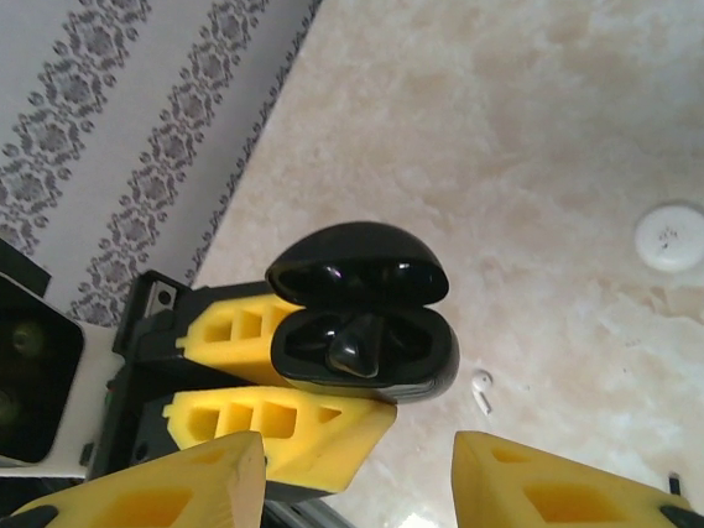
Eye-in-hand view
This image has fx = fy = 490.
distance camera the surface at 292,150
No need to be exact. 618mm
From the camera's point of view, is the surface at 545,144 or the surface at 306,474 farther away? the surface at 545,144
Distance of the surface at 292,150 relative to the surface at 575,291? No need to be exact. 381mm
